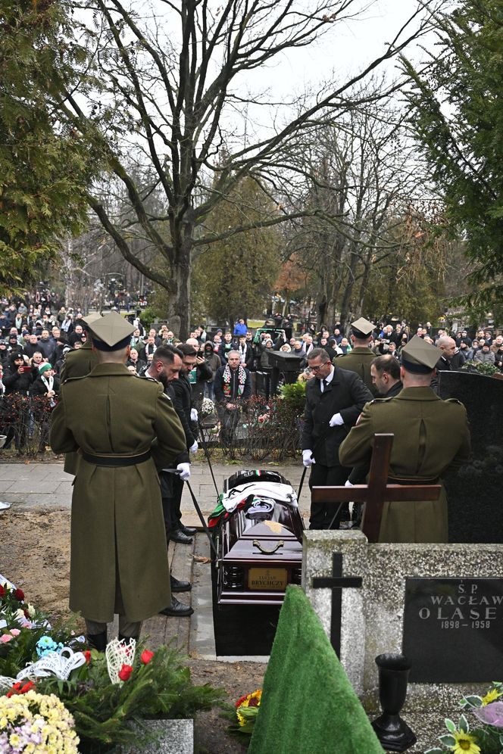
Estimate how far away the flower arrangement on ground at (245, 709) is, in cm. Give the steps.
Opposite edges: (257, 689), (245, 735)
Real size ≈ 24.0 cm
Size in pixels = √((257 − 245)² + (735 − 689)²) = 48 px
Focal length ≈ 770 px
Distance = focal length × real size ÷ size in pixels = 770 × 24.0 ÷ 48 = 385.0 cm
